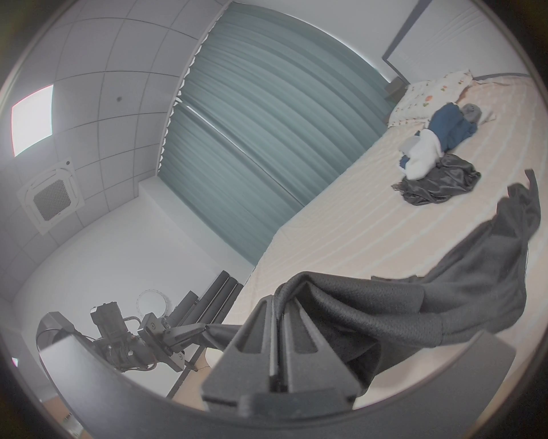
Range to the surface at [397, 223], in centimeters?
About 35.0 centimeters from the camera.

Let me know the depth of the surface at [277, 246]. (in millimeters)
The depth is 1268 millimeters.

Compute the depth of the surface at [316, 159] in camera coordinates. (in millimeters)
Around 1555 millimeters.

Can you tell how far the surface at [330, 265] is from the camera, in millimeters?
Somewhere near 493 millimeters.

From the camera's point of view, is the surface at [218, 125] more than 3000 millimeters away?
No

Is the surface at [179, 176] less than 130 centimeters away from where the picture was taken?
No

